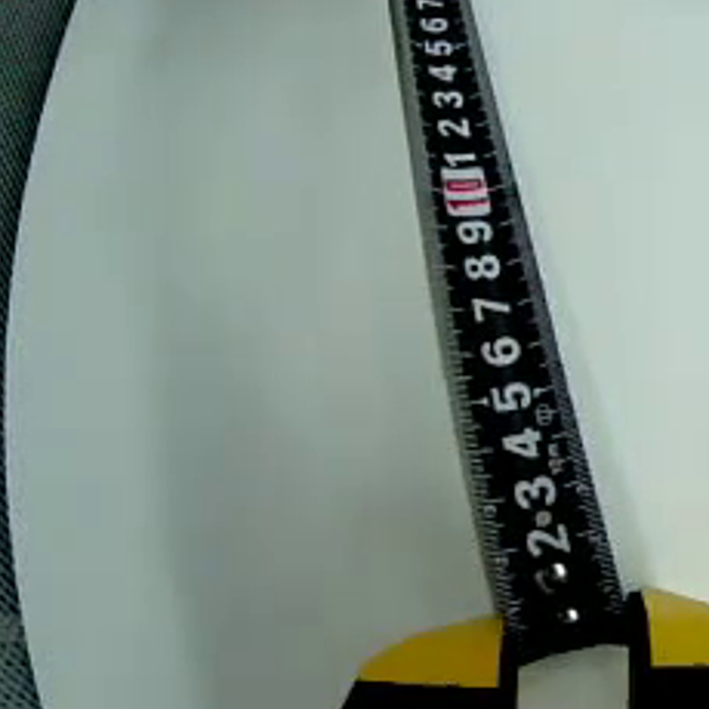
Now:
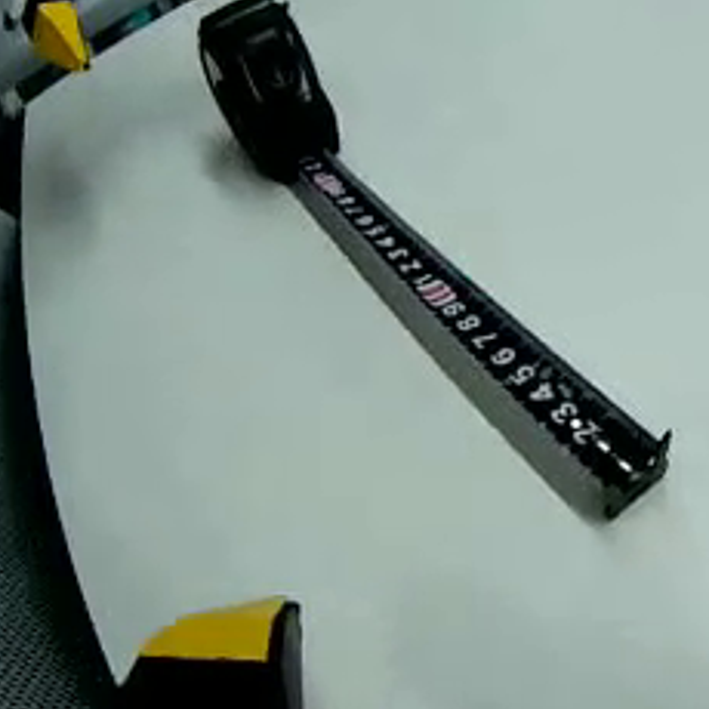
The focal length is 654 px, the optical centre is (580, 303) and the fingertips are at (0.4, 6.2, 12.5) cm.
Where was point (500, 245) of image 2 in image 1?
[620, 95]
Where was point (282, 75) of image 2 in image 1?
out of view
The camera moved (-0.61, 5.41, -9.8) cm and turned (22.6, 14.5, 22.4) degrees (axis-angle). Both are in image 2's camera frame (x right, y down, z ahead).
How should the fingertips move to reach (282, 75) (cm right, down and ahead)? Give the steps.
Match in image 1: out of view, so can't triangulate
Estimated depth ≈ 27.4 cm
Right of the camera ≈ -14.2 cm
Down from the camera ≈ -10.8 cm
From the fingertips = (right, down, depth) - fingertips = (-14.2, -10.8, 27.4) - (0.4, 6.2, 12.5) = (-14.6, -17.0, 14.9) cm
Is that point where the fingertips would close? no
